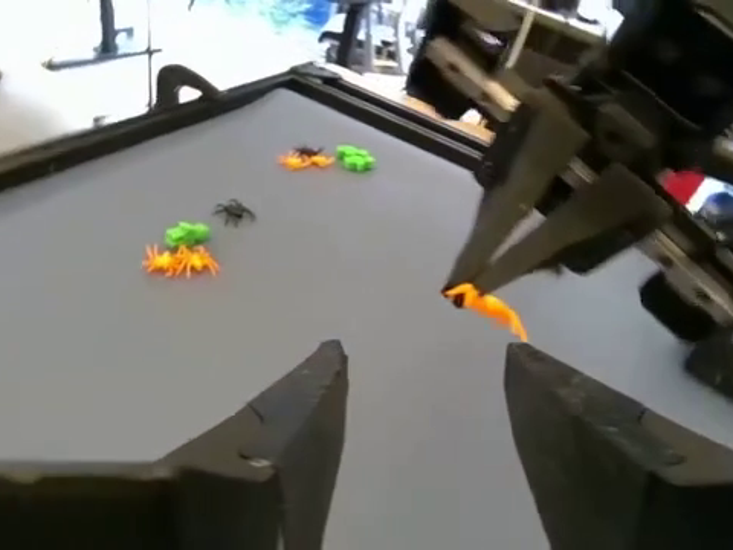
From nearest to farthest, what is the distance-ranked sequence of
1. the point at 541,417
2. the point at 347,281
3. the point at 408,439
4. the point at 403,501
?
1. the point at 541,417
2. the point at 403,501
3. the point at 408,439
4. the point at 347,281

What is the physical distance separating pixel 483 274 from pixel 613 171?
63mm

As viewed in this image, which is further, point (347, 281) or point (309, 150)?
point (309, 150)

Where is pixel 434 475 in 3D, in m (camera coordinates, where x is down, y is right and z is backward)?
(0.112, 0.038, -0.275)

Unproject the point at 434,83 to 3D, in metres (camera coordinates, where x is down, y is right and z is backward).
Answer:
(-0.092, 0.033, -0.239)

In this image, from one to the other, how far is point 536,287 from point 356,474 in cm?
26.4

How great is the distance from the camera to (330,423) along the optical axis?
8.3 cm

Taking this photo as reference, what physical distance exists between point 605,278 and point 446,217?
17.1 cm

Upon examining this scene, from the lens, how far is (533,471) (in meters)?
0.09

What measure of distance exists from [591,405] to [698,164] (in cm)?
16.7

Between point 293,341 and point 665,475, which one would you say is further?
point 293,341

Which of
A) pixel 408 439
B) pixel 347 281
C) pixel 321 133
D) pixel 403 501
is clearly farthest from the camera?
pixel 321 133

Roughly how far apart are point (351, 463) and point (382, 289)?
15.4 centimetres

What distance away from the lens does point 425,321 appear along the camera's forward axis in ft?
1.23

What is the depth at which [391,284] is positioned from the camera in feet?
1.31

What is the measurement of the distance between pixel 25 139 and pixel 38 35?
3.600ft

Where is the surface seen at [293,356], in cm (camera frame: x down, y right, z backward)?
(5.2, -4.6, -31.4)

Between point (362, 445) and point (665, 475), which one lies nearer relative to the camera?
point (665, 475)

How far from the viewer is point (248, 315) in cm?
33.1

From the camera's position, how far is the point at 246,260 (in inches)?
14.70

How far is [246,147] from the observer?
508 millimetres

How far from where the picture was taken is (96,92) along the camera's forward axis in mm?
2222

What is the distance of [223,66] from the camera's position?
2810mm
